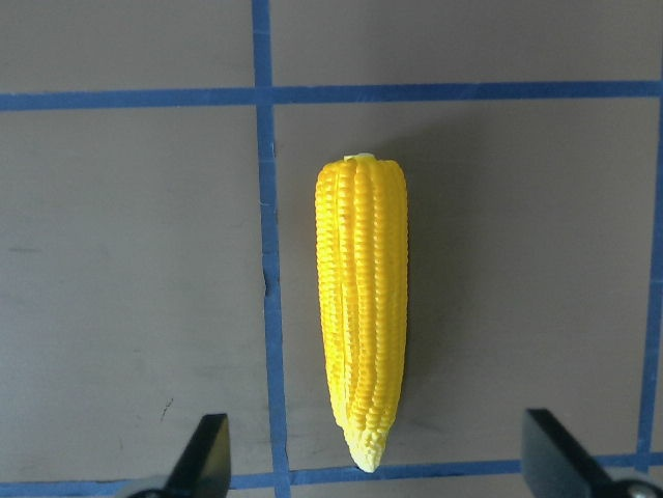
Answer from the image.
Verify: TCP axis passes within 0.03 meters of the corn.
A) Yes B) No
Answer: A)
